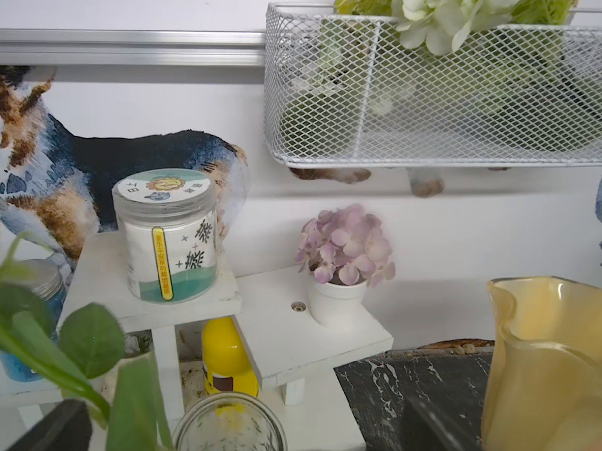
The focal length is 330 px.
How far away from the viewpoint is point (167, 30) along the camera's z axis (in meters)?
0.334

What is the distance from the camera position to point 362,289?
342mm

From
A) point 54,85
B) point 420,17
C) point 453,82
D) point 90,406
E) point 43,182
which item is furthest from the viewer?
point 43,182

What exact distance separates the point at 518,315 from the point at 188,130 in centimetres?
39.3

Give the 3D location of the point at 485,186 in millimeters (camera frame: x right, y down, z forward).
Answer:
(244, -50, 497)

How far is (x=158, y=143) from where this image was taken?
14.91 inches

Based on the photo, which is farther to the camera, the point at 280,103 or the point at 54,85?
the point at 54,85

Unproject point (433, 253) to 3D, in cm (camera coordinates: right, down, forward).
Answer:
(19.2, 3.9, 52.9)

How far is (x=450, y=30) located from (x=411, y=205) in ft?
0.875

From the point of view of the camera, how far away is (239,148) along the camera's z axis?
1.326ft

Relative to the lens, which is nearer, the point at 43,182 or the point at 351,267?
the point at 351,267

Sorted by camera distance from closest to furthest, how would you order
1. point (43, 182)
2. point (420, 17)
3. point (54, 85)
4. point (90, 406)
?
1. point (90, 406)
2. point (420, 17)
3. point (54, 85)
4. point (43, 182)

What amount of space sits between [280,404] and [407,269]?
26.4 cm

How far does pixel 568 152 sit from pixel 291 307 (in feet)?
0.987

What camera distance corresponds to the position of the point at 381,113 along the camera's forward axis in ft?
0.938

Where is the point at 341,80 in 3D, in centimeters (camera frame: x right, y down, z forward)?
(3.0, -10.7, 27.2)

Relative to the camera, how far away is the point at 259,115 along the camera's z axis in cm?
39.2

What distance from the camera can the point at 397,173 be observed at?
459 mm

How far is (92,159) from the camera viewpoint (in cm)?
36.7

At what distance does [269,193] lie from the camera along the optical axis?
17.14 inches

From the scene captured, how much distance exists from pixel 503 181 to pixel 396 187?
151 millimetres

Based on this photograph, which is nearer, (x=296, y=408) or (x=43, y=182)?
(x=43, y=182)

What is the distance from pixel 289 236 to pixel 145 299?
24.0 centimetres
